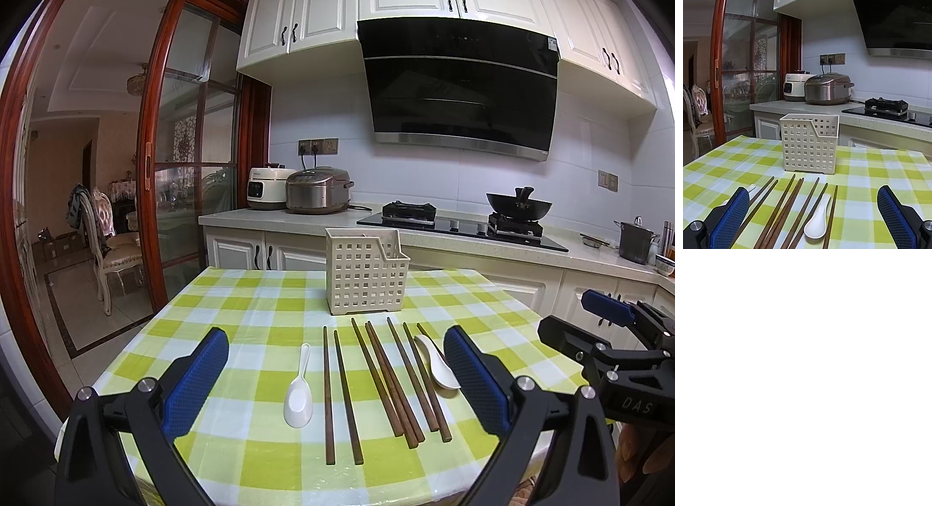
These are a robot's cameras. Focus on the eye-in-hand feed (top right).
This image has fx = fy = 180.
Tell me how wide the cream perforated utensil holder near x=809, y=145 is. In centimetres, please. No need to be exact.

~15 cm.

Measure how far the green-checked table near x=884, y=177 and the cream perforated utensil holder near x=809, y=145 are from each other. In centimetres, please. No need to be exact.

~23 cm.

